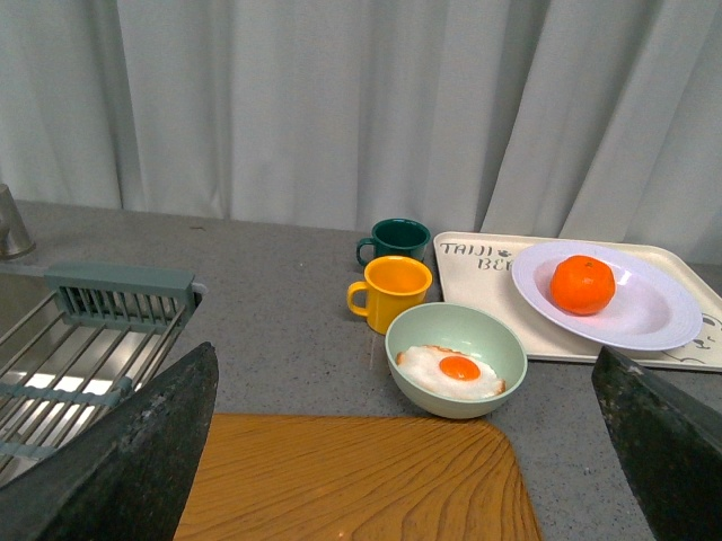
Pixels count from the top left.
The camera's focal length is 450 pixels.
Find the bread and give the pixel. No bread in this image
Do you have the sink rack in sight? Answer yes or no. Yes
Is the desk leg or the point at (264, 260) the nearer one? Not found
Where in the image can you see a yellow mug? (393, 292)
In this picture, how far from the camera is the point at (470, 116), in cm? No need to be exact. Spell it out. Sixty-two centimetres
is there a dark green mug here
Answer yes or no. Yes
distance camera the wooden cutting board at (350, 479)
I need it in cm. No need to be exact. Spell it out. Thirty-six centimetres
